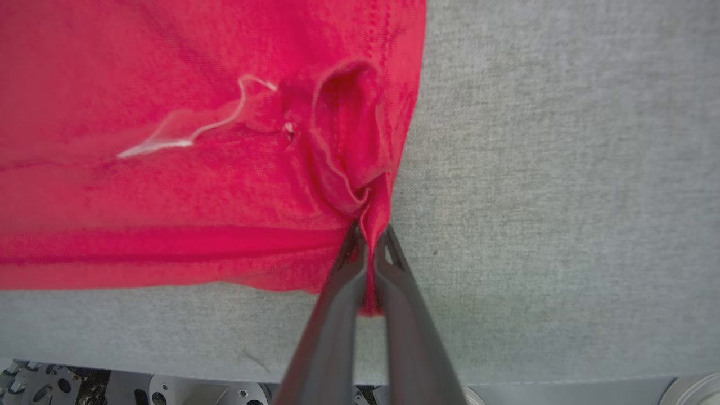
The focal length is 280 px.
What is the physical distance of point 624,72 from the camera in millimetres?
83

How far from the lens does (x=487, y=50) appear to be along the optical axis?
3.31 inches

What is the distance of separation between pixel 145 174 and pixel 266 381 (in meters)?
0.10

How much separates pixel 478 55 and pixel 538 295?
0.287ft

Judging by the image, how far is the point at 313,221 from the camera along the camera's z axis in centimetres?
9.9

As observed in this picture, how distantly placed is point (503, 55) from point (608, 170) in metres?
0.05

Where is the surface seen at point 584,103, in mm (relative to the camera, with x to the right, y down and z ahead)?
(72, -31, 85)

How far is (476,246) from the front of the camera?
0.323ft

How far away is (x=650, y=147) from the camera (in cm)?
8.7

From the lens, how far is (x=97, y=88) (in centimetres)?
9.4

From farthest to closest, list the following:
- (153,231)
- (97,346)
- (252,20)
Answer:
(97,346) → (153,231) → (252,20)

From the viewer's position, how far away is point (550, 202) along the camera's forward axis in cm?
9.3

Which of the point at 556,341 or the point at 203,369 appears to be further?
the point at 203,369

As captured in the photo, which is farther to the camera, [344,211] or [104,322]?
[104,322]

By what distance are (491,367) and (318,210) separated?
98mm

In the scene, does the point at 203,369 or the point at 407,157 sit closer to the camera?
the point at 407,157

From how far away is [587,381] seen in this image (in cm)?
11.4

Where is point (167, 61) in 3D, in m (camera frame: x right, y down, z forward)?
(-0.064, -0.047, 0.091)

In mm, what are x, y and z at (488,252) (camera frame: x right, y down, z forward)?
(47, 18, 99)

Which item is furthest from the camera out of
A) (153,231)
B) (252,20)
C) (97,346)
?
(97,346)

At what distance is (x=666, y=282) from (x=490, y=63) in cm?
10.4

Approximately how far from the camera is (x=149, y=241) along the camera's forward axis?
108mm

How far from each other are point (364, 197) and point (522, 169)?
5.3 cm
